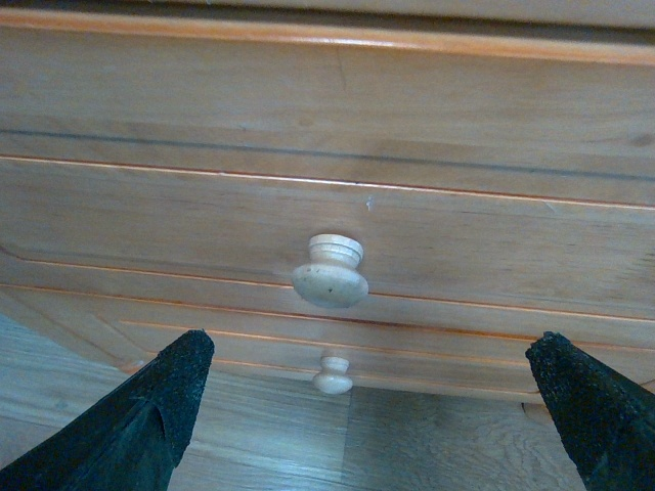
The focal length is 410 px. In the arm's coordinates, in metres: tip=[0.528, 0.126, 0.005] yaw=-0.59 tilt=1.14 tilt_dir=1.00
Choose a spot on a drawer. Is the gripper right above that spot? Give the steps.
Drawer: pixel (481, 230)
Where the gripper would land: (346, 486)
Offset right in the picture ≈ 0.037 m
Offset up in the picture ≈ 0.034 m
Picture right, in the arm's axes = (cos(yaw), sin(yaw)) = (cos(-0.59), sin(-0.59)) = (0.831, -0.556)
Picture up, in the arm's axes = (-sin(yaw), cos(yaw)) = (0.556, 0.831)
Move = offset right × picture right + offset up × picture up = 0.037 × (0.831, -0.556) + 0.034 × (0.556, 0.831) = (0.050, 0.008) m
Target = tip + move = (0.528, 0.126) + (0.050, 0.008) = (0.578, 0.134) m
Length of the move = √(0.050² + 0.008²) = 0.051 m
Lined up (within 0.02 m)? 0.051 ≥ 0.02, so no
